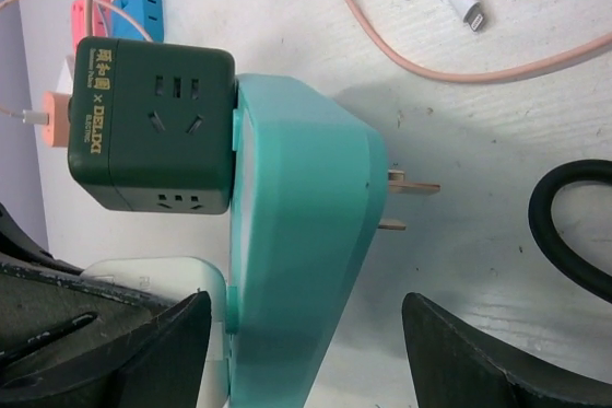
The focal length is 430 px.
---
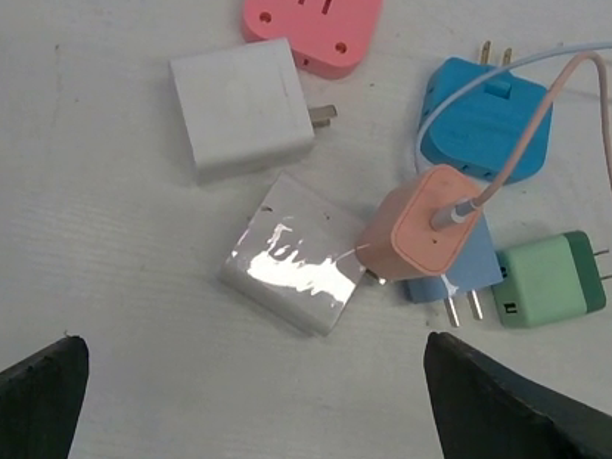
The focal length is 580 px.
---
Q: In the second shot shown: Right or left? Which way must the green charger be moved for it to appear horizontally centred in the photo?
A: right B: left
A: B
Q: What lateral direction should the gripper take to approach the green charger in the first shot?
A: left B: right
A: A
